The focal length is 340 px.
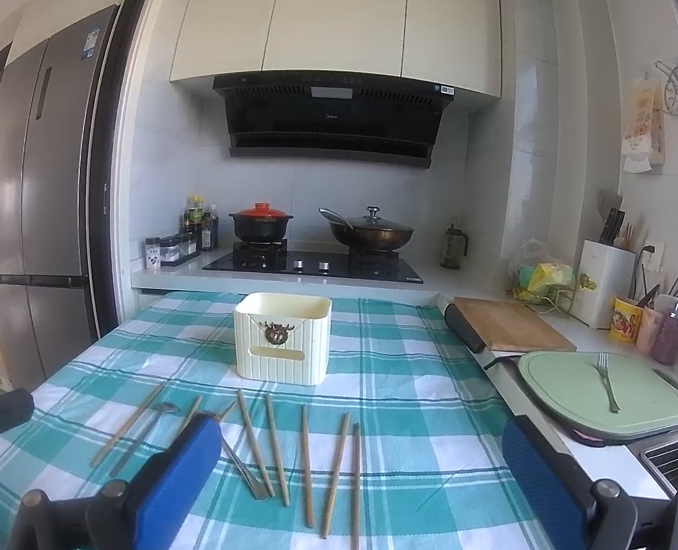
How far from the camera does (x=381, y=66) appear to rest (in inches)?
41.21

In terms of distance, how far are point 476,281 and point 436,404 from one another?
2.692 feet

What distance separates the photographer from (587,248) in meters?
0.826

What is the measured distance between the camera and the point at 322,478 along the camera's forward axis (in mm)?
354

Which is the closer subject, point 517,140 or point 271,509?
point 271,509

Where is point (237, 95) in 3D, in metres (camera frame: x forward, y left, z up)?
(1.194, 0.410, 0.730)

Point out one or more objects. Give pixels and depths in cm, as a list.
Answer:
- fork (605, 387): 42.5 cm

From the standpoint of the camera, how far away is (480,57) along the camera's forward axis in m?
1.019

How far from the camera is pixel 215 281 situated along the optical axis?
1.017m

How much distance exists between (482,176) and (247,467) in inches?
50.90

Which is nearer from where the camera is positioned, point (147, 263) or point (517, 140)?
point (517, 140)

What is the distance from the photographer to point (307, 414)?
0.483m

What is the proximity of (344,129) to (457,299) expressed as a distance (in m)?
0.860

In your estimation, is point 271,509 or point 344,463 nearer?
point 271,509

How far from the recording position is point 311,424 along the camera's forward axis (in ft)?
1.514

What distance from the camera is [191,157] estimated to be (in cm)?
141.6

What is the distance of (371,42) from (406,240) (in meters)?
0.767

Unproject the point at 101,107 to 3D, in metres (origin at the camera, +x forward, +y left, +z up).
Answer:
(0.817, 0.781, 0.578)
